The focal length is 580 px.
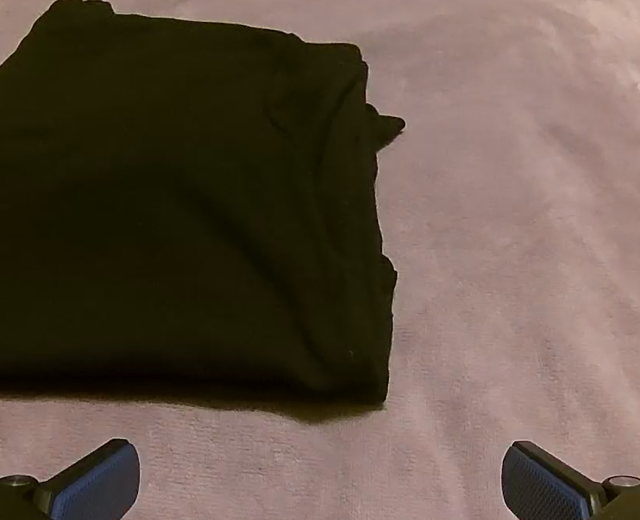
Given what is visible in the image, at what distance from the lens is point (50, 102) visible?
286mm

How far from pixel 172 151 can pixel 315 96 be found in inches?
3.39

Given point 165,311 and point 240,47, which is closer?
point 165,311

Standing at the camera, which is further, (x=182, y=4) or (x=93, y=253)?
(x=182, y=4)

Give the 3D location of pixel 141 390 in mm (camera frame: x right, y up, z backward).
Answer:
(-71, -51, -220)

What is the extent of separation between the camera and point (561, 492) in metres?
0.092

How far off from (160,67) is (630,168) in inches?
11.18

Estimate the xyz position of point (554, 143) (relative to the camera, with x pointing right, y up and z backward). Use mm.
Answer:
(140, 72, -329)

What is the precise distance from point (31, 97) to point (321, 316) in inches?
8.15

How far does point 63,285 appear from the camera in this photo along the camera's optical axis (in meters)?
0.223

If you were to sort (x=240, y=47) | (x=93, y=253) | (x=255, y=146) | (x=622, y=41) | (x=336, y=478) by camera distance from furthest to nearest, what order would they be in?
(x=622, y=41) > (x=240, y=47) > (x=255, y=146) > (x=93, y=253) > (x=336, y=478)

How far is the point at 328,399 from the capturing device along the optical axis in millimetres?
221

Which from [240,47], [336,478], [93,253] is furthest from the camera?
[240,47]

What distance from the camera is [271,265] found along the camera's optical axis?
0.231m

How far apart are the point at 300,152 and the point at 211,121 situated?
0.048m

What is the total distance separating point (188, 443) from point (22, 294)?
3.66 inches

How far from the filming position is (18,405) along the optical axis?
21.2 cm

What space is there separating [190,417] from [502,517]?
12.3 cm

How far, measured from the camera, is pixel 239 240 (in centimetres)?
23.8

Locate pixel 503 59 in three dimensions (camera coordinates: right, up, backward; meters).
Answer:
(0.129, 0.144, -0.385)

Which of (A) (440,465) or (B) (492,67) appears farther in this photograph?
(B) (492,67)

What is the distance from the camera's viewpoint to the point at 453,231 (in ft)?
0.918

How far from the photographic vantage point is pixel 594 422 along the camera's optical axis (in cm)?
21.2
